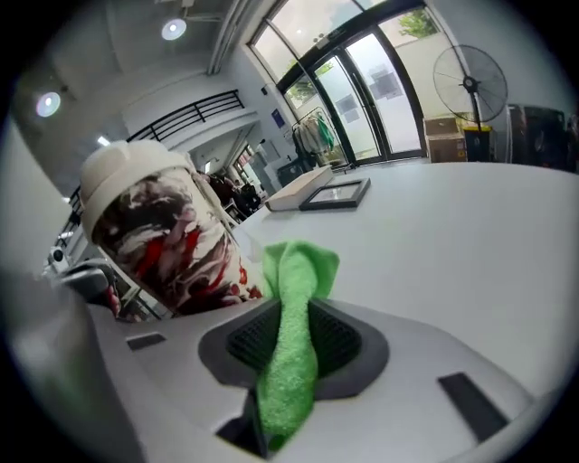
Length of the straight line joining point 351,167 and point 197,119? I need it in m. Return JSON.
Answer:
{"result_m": 4.22}
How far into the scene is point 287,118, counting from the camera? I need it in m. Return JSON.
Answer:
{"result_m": 2.79}
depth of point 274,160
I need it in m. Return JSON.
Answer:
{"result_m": 3.93}
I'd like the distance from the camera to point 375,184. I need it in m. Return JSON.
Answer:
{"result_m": 0.28}
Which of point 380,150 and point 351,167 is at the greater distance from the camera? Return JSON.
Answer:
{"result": "point 351,167"}
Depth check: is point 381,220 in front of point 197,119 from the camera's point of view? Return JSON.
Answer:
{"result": true}
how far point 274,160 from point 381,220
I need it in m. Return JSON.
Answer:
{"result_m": 4.37}
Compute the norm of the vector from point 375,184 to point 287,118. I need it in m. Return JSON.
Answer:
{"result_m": 3.65}
